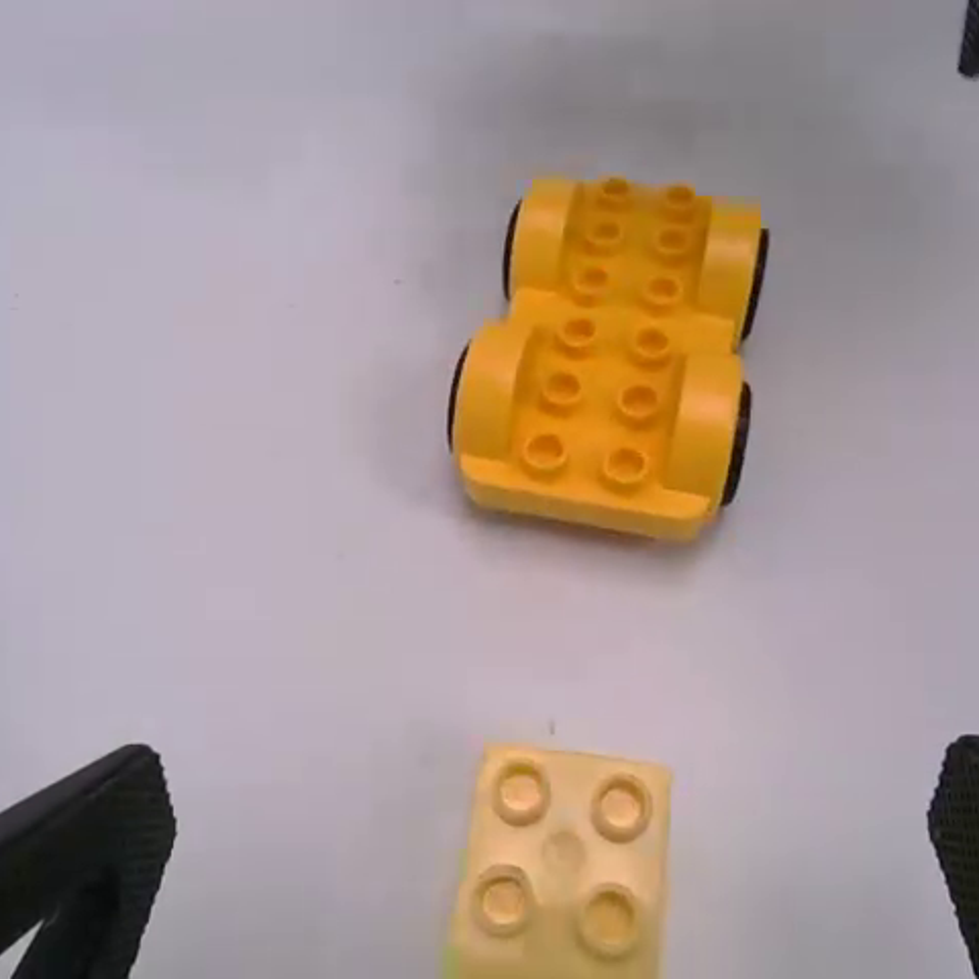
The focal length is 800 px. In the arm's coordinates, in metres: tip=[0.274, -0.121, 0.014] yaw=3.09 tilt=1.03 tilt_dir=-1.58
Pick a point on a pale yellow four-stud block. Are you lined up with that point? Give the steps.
Pale yellow four-stud block: at (561, 867)
Going straight down, the gripper lands at: (571, 838)
Offset right in the picture ~ -0.002 m
Offset up in the picture ~ -0.004 m
Picture right, in the arm's axes = (cos(yaw), sin(yaw)) = (cos(3.09), sin(3.09)) = (-0.999, 0.052)
Picture up, in the arm's axes = (-sin(yaw), cos(yaw)) = (-0.052, -0.999)
Move = offset right * picture right + offset up * picture up = -0.002 * (-0.999, 0.052) + (-0.004) * (-0.052, -0.999) = (0.002, 0.004) m
New position = tip + move = (0.274, -0.121) + (0.002, 0.004) = (0.276, -0.117) m
Length of the move = sqrt(0.002**2 + 0.004**2) = 0.004 m
Lined up (within 0.02 m)? 0.004 < 0.02, so yes
